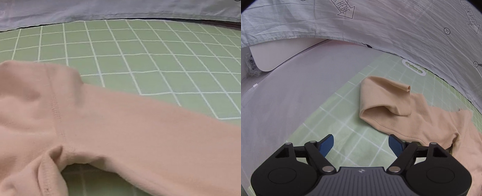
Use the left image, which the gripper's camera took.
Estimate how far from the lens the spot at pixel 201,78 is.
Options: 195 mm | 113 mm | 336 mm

336 mm

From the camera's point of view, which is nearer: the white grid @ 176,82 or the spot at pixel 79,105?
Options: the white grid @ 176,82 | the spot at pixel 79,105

the spot at pixel 79,105

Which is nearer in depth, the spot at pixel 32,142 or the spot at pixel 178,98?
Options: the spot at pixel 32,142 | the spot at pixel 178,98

the spot at pixel 32,142

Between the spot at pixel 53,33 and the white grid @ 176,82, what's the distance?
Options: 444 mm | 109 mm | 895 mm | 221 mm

221 mm

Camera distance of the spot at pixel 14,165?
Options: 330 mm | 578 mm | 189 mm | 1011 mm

189 mm

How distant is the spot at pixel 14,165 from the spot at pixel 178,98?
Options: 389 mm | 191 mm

191 mm

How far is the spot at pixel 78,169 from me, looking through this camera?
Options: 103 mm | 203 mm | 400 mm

203 mm

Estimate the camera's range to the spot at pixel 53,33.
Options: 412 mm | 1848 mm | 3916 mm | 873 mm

412 mm

